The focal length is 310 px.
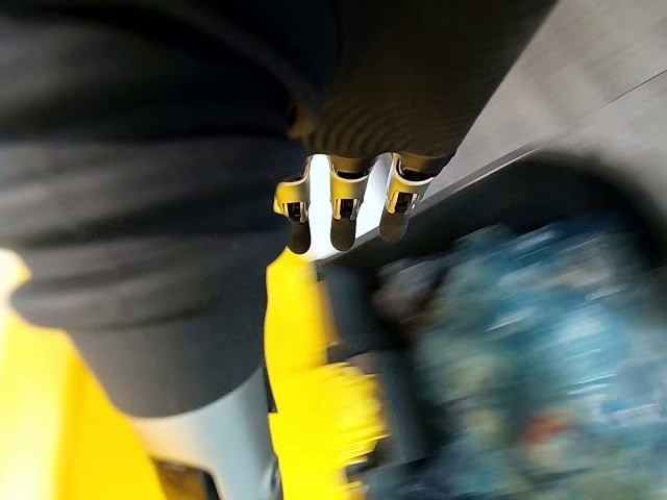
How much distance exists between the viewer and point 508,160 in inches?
9.00

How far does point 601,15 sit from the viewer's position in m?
0.531

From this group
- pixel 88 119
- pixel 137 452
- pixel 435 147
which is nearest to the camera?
pixel 88 119

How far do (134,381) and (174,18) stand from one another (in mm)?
51

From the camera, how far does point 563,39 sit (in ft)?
1.888

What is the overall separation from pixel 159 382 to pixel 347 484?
0.286 meters

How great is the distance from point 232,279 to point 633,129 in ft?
2.263

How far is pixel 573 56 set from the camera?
1.835ft

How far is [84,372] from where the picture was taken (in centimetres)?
22.5

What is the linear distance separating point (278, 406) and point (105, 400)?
141 mm

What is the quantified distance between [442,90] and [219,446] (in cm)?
8.2

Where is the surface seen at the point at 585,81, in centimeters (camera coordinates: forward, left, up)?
(54.1, -45.5, 31.6)

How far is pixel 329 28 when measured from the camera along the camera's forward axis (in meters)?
0.045

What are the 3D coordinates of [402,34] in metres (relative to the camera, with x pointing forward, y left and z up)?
(0.048, -0.012, 0.035)

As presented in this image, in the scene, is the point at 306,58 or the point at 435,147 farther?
the point at 435,147

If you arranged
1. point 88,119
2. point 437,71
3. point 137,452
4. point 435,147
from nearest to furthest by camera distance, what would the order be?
point 88,119 → point 437,71 → point 435,147 → point 137,452

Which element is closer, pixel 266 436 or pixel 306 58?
pixel 306 58

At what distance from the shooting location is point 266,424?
6.8 centimetres

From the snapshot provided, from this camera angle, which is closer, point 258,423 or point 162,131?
point 162,131

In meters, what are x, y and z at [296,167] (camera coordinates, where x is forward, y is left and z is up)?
(0.061, 0.005, 0.018)

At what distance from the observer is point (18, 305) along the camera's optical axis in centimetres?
4.6

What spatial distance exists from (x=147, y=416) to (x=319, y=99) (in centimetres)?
6.2

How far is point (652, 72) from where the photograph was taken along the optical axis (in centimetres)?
47.0
